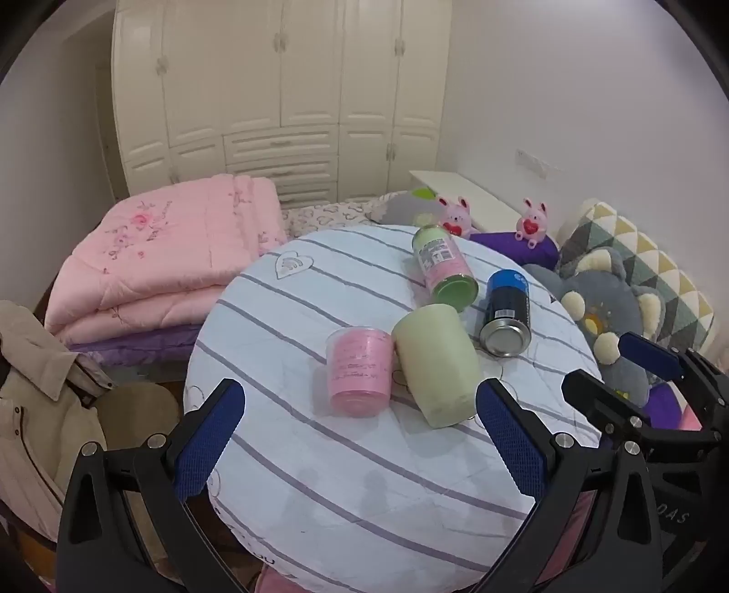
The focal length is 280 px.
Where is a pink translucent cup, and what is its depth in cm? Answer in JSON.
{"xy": [358, 353], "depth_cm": 24.9}
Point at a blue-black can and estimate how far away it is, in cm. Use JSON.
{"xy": [507, 332], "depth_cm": 28.9}
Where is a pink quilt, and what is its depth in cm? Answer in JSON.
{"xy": [163, 254], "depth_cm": 71.2}
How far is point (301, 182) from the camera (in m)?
1.885
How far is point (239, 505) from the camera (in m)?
0.177
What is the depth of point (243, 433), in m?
0.231
